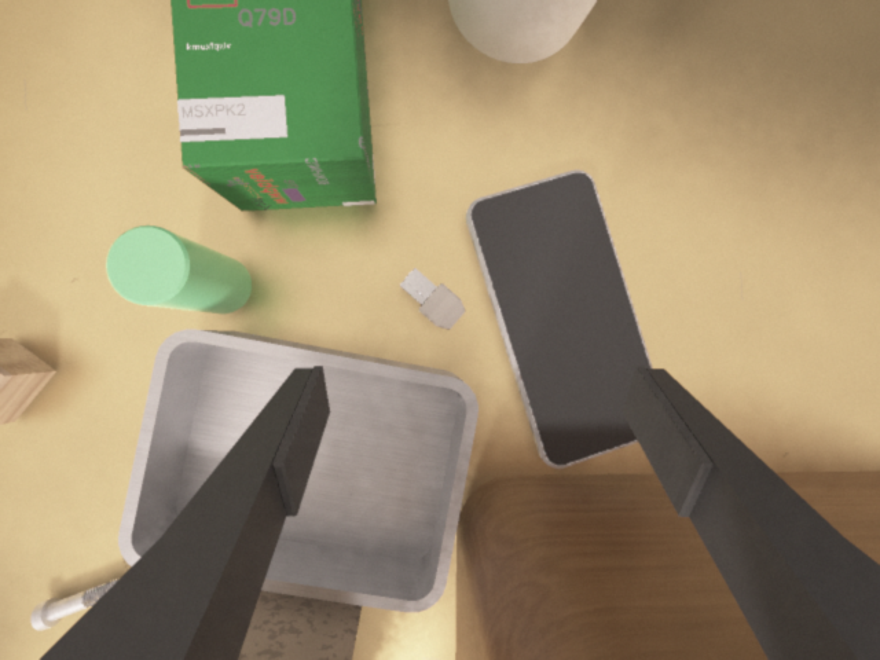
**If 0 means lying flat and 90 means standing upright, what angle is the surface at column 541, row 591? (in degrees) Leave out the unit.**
90

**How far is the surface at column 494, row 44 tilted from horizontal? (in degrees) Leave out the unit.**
85

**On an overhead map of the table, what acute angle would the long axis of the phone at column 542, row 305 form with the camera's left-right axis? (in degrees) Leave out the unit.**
72

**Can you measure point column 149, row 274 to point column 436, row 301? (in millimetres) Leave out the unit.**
119

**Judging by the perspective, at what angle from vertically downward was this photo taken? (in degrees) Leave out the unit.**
4

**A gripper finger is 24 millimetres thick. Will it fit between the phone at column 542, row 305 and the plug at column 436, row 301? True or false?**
False.

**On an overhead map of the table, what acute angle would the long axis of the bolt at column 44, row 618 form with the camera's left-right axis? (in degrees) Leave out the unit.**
20

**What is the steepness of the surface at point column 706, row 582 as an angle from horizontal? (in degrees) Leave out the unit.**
90

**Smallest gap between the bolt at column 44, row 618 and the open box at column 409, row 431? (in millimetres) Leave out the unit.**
26

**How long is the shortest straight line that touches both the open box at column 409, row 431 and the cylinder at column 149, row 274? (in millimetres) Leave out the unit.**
8

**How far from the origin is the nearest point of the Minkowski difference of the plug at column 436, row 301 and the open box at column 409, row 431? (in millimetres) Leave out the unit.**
21

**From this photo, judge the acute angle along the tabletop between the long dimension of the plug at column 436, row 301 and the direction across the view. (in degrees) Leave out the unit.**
41

